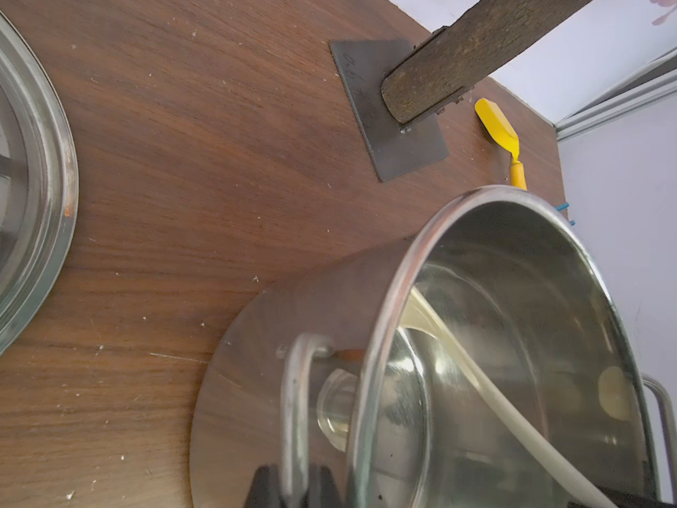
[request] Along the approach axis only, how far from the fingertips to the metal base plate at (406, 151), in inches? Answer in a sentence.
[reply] Along the gripper's pointing direction, the metal base plate at (406, 151) lies ahead of the fingertips by 15 inches.
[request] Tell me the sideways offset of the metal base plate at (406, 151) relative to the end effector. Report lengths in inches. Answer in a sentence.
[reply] The lateral offset of the metal base plate at (406, 151) from the gripper fingertips is 5 inches right.
